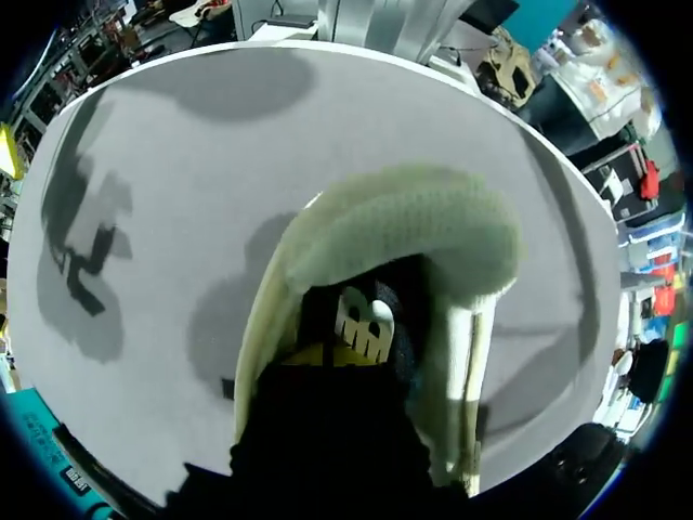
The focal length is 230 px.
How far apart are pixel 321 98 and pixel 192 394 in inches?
10.63

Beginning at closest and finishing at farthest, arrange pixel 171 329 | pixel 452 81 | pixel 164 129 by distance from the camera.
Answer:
pixel 171 329 < pixel 164 129 < pixel 452 81

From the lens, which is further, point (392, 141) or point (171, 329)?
point (392, 141)

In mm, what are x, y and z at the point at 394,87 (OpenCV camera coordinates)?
(61, -181, 189)

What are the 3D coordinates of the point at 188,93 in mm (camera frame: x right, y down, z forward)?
(-160, -177, 159)

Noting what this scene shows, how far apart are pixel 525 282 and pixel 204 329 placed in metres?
0.282

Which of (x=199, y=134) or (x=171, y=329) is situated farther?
(x=199, y=134)

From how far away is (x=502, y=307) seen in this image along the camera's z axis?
0.163 meters

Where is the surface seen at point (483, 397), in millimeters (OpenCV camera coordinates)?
(133, 127, 148)

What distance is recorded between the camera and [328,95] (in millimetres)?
175

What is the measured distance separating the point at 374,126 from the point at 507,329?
0.718ft

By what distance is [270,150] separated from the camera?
158 mm

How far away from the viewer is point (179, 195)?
143 mm

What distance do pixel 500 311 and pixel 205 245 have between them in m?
0.244

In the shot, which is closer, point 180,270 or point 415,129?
point 180,270

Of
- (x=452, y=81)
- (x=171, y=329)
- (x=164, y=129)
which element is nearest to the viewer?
(x=171, y=329)

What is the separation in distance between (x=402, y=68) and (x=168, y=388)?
40.0cm

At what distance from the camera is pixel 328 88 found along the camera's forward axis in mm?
177

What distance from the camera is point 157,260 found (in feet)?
0.440

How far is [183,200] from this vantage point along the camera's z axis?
14.3 cm

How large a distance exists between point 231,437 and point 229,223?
0.534ft

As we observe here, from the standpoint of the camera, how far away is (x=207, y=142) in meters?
0.153

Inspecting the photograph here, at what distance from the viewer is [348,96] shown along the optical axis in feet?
0.581
